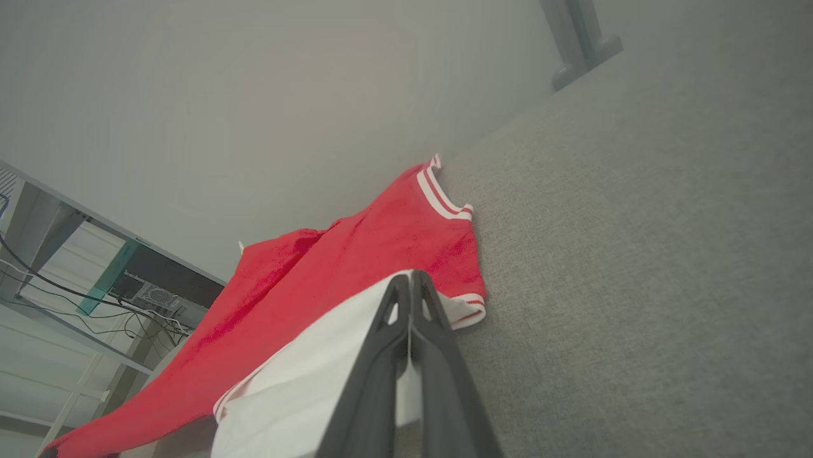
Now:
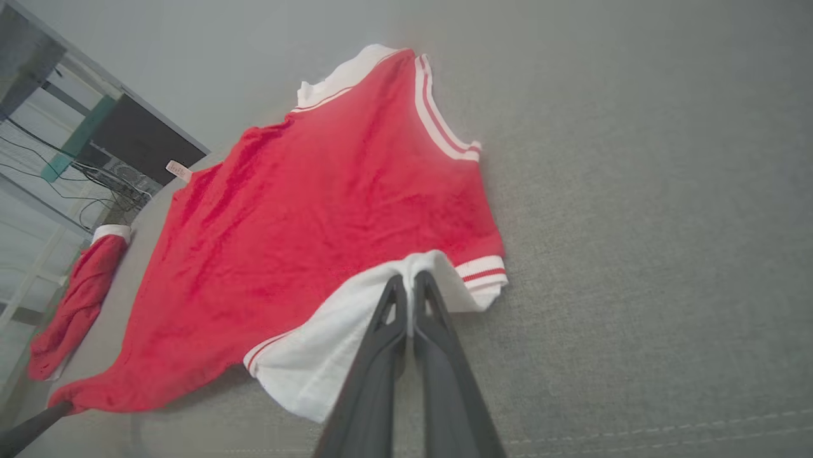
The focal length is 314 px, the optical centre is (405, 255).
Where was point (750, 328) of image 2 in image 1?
out of view
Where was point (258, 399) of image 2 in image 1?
out of view
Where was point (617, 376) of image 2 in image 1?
out of view
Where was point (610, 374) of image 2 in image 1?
out of view
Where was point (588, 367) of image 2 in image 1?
out of view
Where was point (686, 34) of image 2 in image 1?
out of view
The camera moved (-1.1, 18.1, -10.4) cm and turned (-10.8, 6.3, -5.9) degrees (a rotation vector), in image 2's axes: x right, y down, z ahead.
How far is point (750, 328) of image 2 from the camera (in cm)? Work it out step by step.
Match in image 1: out of view, so can't triangulate
Estimated depth ≈ 11.9 cm
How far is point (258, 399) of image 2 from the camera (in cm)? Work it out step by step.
Match in image 1: out of view, so can't triangulate
Estimated depth ≈ 23.9 cm
